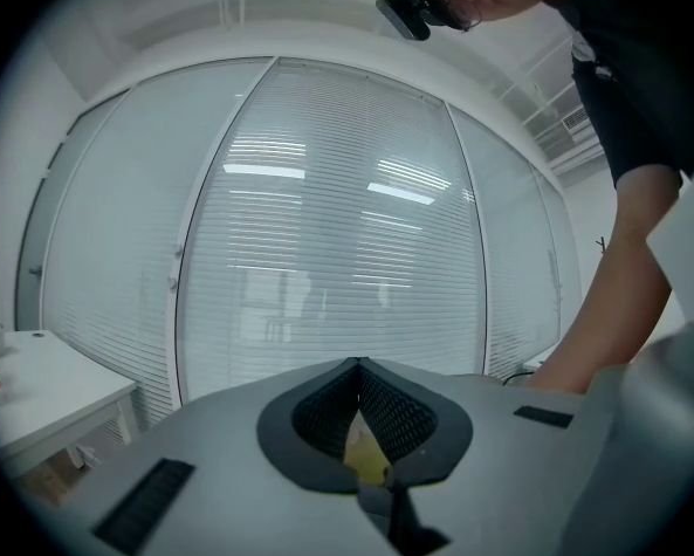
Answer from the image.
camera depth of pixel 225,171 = 46.5 cm.
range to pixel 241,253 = 46.0 cm.
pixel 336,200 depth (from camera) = 53.0 cm.
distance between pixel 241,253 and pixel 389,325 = 48.2 cm.
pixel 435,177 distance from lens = 62.8 cm.
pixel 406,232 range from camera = 56.7 cm.
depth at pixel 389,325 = 52.1 cm.
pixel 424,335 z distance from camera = 54.0 cm.
